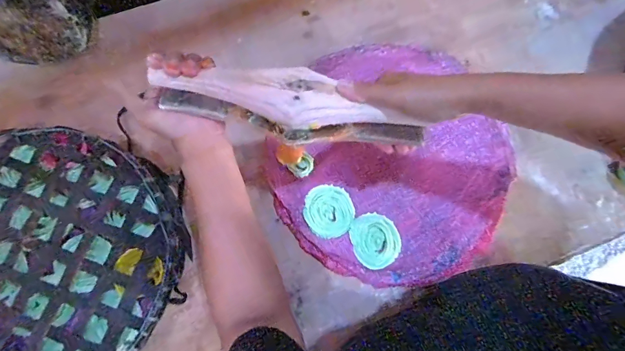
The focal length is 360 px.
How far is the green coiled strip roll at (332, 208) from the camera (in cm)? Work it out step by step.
Opposite edges: (329, 184), (329, 239)
Real span ≈ 7.8 cm
Apparent span = 239 - 184 = 55 px
Depth = focal length · real span / apparent span = 360 · 7.8 / 55 = 51.1 cm
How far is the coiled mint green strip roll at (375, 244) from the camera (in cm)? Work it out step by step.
Opposite edges: (375, 212), (375, 270)
Real span ≈ 8.2 cm
Apparent span = 270 - 212 = 58 px
Depth = focal length · real span / apparent span = 360 · 8.2 / 58 = 50.9 cm
